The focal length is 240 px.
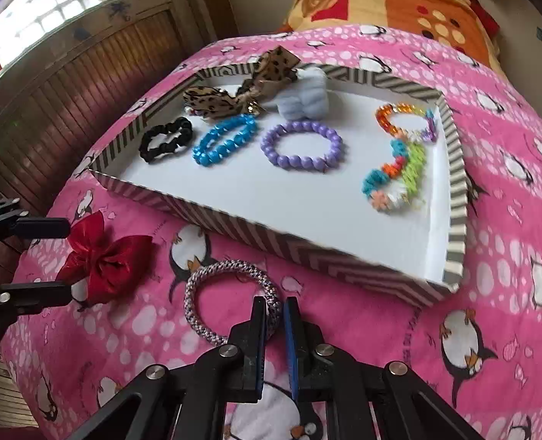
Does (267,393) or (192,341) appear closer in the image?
(267,393)

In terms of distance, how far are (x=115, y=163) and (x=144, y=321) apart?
0.640 feet

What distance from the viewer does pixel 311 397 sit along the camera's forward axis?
6.0cm

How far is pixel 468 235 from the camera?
127 millimetres

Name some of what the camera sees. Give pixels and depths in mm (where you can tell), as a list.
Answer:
- leopard-print ribbon (212, 102): 230 mm
- pink penguin blanket (497, 317)
- pale blue bow (306, 95): 193 mm
- striped box (455, 187): 119 mm
- black scrunchie (166, 138)
- speckled cord bracelet (229, 302)

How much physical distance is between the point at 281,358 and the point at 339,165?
0.143m

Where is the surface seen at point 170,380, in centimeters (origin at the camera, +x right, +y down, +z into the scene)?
(-3.5, 5.4, 6.2)

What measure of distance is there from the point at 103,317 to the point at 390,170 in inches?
9.80

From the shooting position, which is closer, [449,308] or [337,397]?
[337,397]

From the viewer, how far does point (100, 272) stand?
0.143 m

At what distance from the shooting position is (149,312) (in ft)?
0.450

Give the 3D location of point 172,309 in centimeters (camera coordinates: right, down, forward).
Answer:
(-6.4, 5.7, 13.6)

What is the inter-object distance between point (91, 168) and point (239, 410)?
0.882 feet

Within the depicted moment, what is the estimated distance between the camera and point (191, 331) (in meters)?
0.126

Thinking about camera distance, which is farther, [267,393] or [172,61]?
[172,61]

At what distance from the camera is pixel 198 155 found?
204 millimetres

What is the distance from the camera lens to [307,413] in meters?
0.090

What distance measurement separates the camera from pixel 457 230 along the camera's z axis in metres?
0.100
